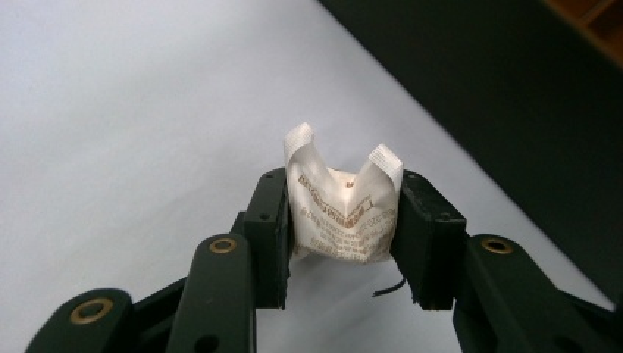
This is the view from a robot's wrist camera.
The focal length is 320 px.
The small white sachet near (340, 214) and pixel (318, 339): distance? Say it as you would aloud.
fifty-one millimetres
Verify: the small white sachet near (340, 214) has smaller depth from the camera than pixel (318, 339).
yep
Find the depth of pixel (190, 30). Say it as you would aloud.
one hundred thirty-seven millimetres
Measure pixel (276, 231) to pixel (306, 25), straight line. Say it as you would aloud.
one hundred five millimetres
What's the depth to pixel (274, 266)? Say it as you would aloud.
seventy-three millimetres
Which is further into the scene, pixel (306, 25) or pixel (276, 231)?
pixel (306, 25)
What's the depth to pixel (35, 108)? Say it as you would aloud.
one hundred twenty-six millimetres
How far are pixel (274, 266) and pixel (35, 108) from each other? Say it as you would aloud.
one hundred twenty-four millimetres
